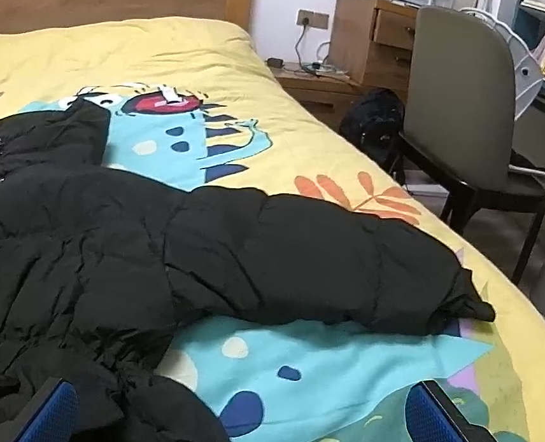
> Which one is more in the foreground, the dark backpack located at (375, 121) or the black puffer jacket located at (42, 267)?
the black puffer jacket
> Which one is more in the foreground, the yellow cartoon bedspread located at (118, 57) or the wooden nightstand located at (367, 26)?
the yellow cartoon bedspread
> Which one is more in the foreground, the grey chair located at (462, 101) or point (337, 178)?
point (337, 178)
> Which one is more in the foreground, point (82, 26) or point (44, 125)?
point (44, 125)
> Which one is more in the foreground, point (161, 78) or point (6, 302)?
point (6, 302)
